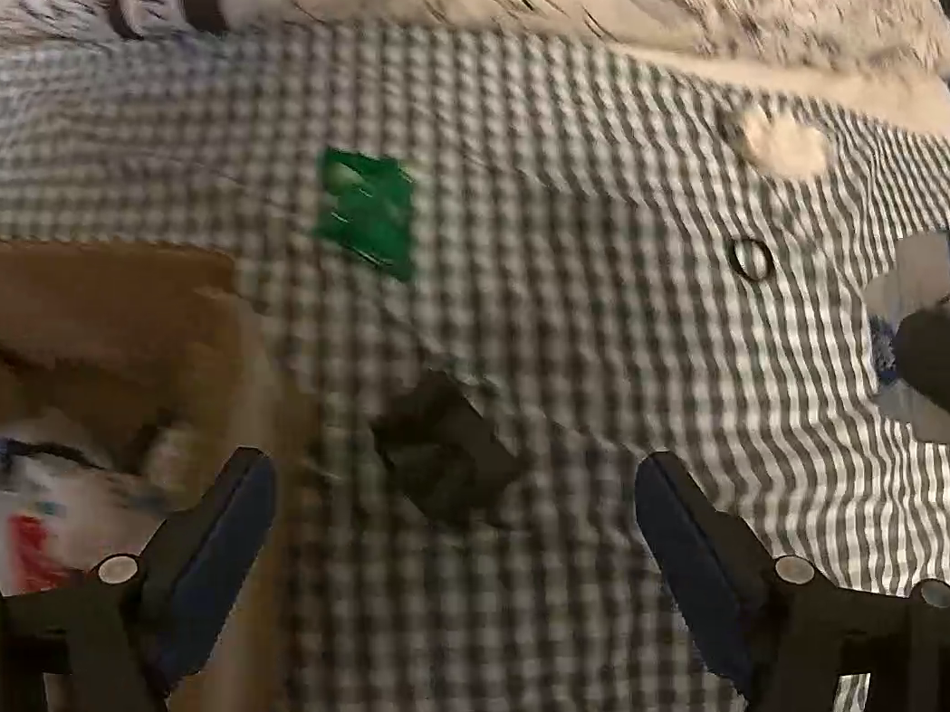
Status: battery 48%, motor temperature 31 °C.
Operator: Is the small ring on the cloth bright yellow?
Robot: No, it's dark.
Operator: How broad is the green wrapper near [368, 216]?
Robot: Approximately 0.058m
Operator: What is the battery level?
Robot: The battery level is 48%.
Operator: How far is the green wrapper near [368, 216] located from the white wad near [784, 142]?
Robot: Approximately 0.322m
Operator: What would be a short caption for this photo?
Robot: Gripper over scattered items on checked cloth
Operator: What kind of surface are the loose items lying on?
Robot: They are lying on a wrinkled cloth with a dark and light checked pattern.
